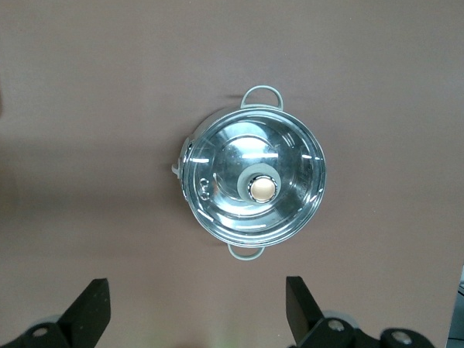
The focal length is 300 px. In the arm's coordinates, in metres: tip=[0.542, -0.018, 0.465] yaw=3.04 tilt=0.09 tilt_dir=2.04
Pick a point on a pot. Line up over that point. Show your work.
Pot: at (249, 170)
Spot straight below the gripper: (199, 166)
Gap right in the image ≈ 0.079 m
Gap up in the image ≈ 0.003 m
Image right, in the arm's axes = (cos(yaw), sin(yaw)) = (cos(3.04), sin(3.04)) = (-0.995, 0.101)
Image up, in the arm's axes = (-sin(yaw), cos(yaw)) = (-0.101, -0.995)
Move = gap right × image right + gap up × image up = 0.079 × (-0.995, 0.101) + 0.003 × (-0.101, -0.995) = (-0.079, 0.005) m
Target = tip + move = (0.542, -0.018) + (-0.079, 0.005) = (0.463, -0.013) m
Distance to move = √((-0.079)² + 0.005²) = 0.079 m
Lined up to begin with (within 0.02 m)? 0.079 ≥ 0.02, so no
